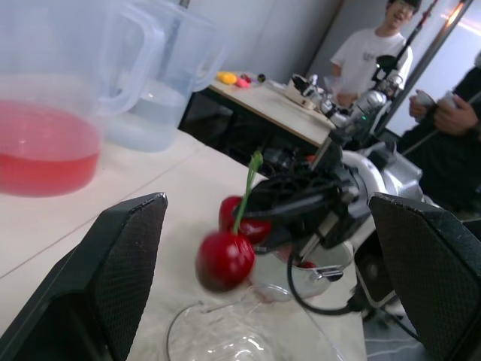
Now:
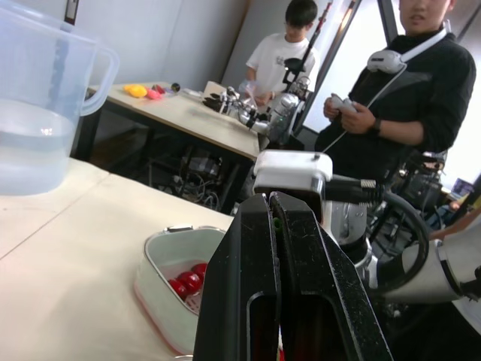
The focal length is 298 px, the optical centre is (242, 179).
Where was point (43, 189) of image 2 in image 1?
[156, 149]
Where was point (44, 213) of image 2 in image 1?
[157, 167]
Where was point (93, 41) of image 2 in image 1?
[214, 27]
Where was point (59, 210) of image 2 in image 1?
[168, 167]
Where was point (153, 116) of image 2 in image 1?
[240, 103]
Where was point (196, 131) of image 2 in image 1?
[278, 120]
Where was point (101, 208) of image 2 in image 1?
[198, 172]
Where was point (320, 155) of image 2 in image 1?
moved
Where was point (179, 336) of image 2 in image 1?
[263, 276]
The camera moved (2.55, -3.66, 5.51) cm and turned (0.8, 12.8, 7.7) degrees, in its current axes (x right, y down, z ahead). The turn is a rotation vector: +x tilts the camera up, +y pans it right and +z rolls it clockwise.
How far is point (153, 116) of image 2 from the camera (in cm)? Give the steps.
Match in image 1: (240, 103)
Lens distortion: small
Corrected for the turn = (240, 103) rotated by (-0.8, -12.8, -7.7) degrees = (162, 111)
Disparity in x = 162 - 153 = 9 px, too small to triangulate
Depth by eye ≈ 119.8 cm
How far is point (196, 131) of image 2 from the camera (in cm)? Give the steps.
Match in image 1: (278, 120)
Lens distortion: small
Corrected for the turn = (278, 120) rotated by (-0.8, -12.8, -7.7) degrees = (203, 124)
Disparity in x = 203 - 196 = 7 px, too small to triangulate
Depth by eye ≈ 124.0 cm
